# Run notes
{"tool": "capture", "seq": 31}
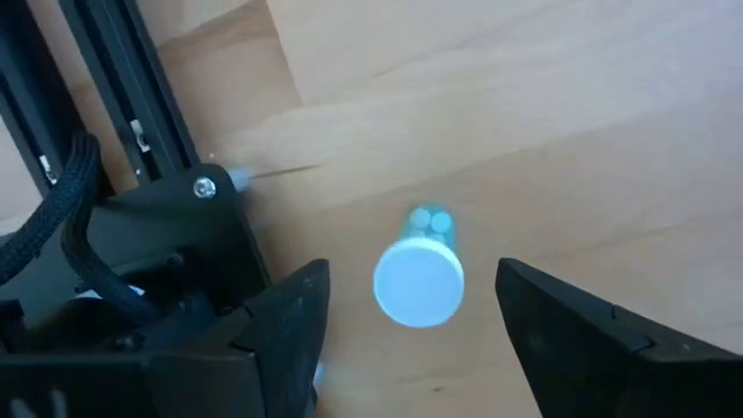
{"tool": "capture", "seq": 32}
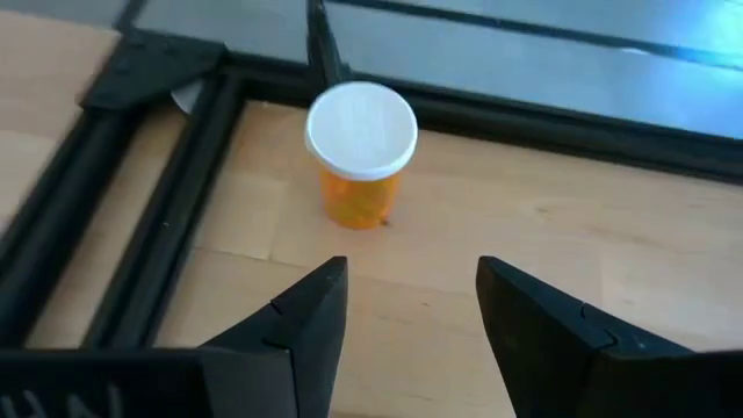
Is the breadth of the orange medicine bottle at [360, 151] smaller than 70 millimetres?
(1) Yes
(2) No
1
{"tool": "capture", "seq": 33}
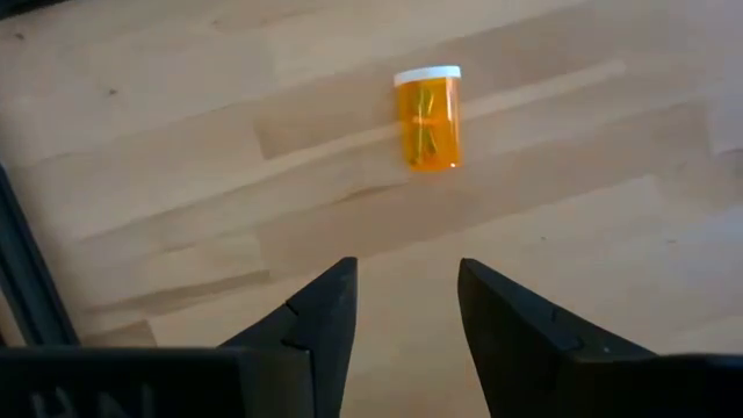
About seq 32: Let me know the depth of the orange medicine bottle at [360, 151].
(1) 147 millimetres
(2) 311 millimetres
1
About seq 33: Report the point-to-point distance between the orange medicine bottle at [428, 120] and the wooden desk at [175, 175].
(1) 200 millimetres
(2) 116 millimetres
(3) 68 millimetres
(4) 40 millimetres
1
